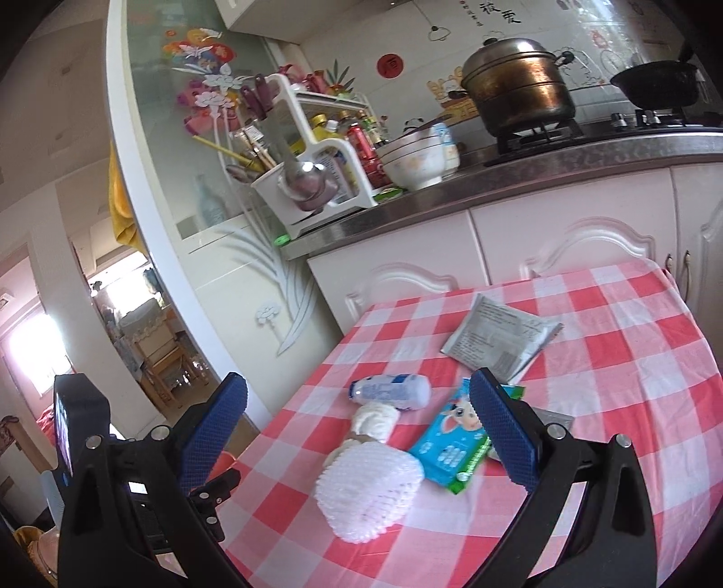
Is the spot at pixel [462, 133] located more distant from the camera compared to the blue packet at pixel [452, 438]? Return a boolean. true
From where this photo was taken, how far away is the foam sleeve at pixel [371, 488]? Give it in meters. 0.163
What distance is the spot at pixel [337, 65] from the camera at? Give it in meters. 0.813
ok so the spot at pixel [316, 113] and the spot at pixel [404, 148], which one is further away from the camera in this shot spot at pixel [316, 113]
